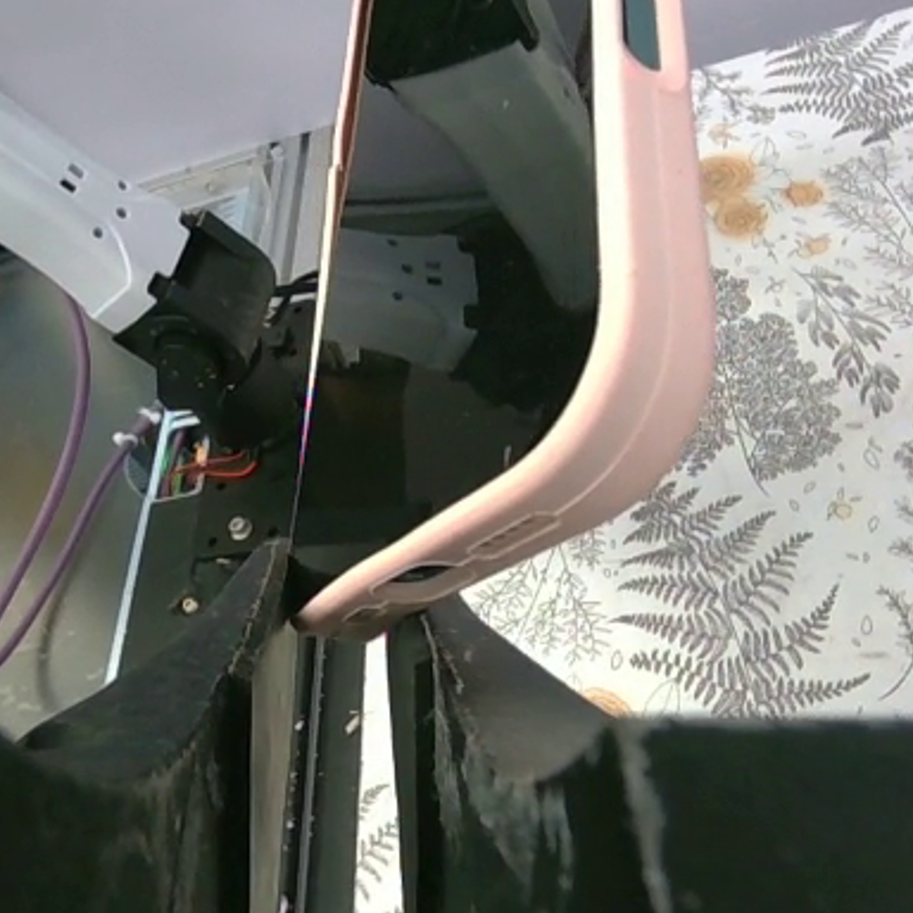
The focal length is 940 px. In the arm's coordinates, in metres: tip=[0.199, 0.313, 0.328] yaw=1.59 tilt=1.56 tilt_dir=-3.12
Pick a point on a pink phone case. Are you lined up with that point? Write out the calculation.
Pink phone case: pixel (626, 424)
Spot straight below the gripper: (335, 566)
Gap right in the image ~ 0.047 m
Gap up in the image ~ -0.028 m (measured parallel to the ground, though from here the point appears above the landing spot)
Image right, in the arm's axes = (cos(yaw), sin(yaw)) = (cos(1.59), sin(1.59)) = (-0.019, 1.000)
Image up, in the arm's axes = (-sin(yaw), cos(yaw)) = (-1.000, -0.019)
Move = gap right * image right + gap up * image up = 0.047 * (-0.019, 1.000) + (-0.028) * (-1.000, -0.019) = (0.027, 0.048) m
New position = tip + move = (0.199, 0.313) + (0.027, 0.048) = (0.226, 0.361) m
Distance to move = sqrt(0.027**2 + 0.048**2) = 0.055 m
Lined up (within 0.02 m)? 0.055 >= 0.02, so no
